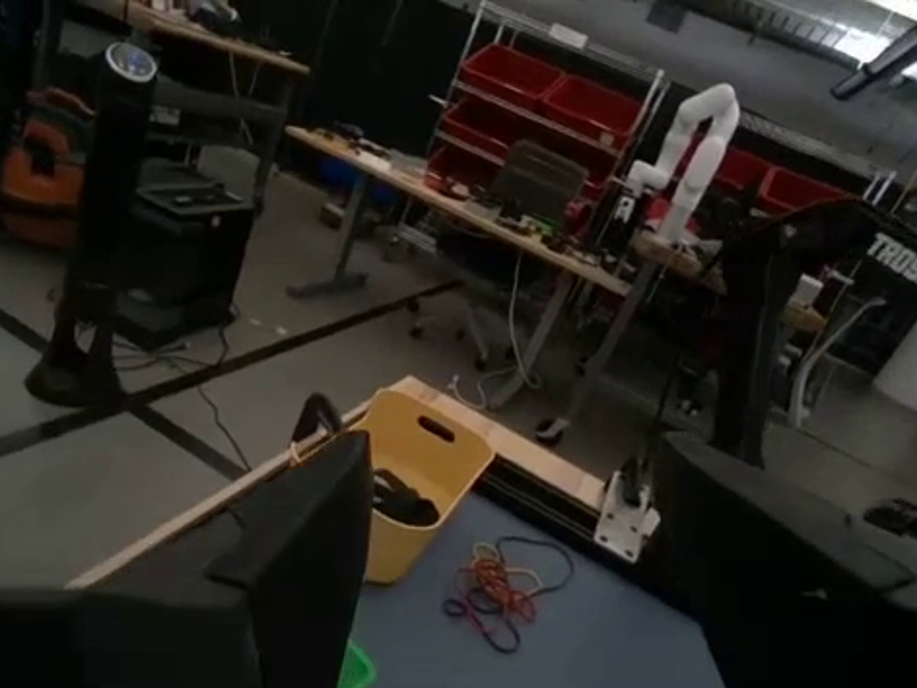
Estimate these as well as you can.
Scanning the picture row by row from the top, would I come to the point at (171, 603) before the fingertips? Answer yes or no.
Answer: No.
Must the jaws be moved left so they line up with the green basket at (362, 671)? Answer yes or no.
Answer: Yes
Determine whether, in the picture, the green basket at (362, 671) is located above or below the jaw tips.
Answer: In the picture, the green basket at (362, 671) is below the jaw tips.
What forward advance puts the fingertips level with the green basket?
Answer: About 20.3 centimetres, forward only.
